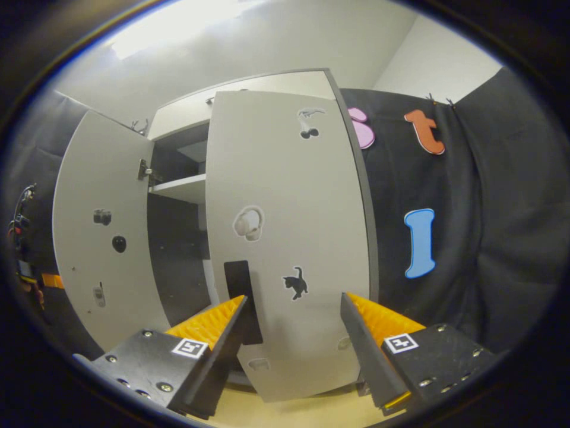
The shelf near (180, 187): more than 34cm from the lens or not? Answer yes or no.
Yes

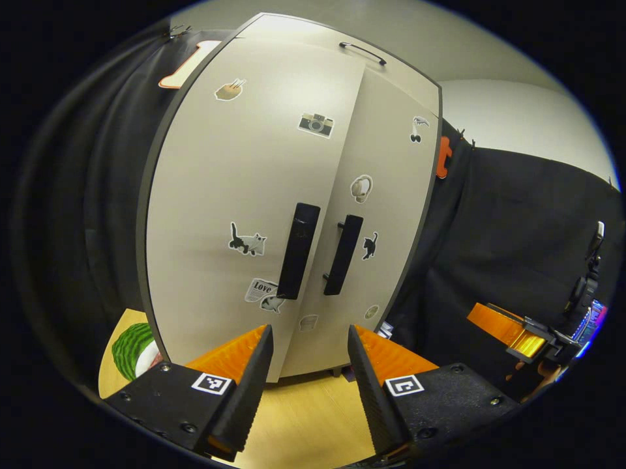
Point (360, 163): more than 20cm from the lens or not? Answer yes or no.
Yes

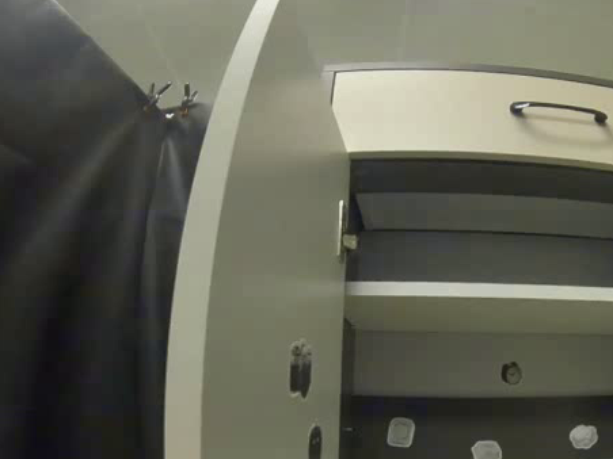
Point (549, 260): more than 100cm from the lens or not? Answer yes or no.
No

